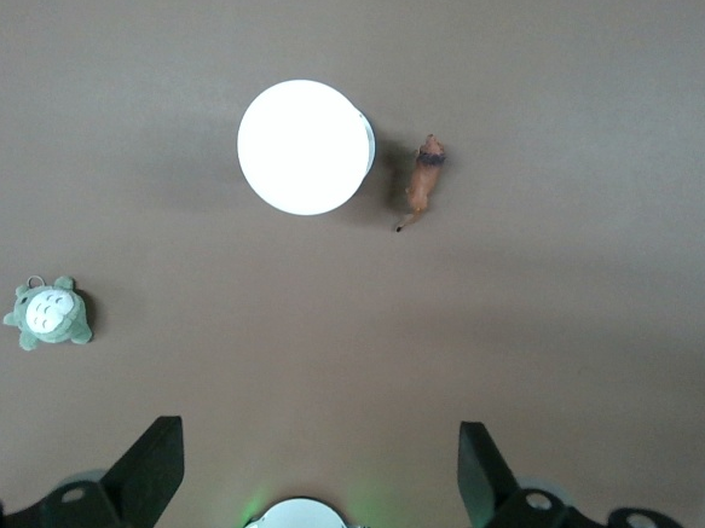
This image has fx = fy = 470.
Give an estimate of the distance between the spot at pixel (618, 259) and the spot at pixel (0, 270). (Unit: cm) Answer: 87.9 centimetres
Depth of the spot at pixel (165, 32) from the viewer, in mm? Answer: 601 millimetres
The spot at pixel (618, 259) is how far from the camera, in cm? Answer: 65.0 centimetres
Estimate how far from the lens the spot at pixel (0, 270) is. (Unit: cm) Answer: 66.8 centimetres
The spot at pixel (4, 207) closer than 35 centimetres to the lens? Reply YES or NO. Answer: NO
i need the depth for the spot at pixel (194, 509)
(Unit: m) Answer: 0.744 metres
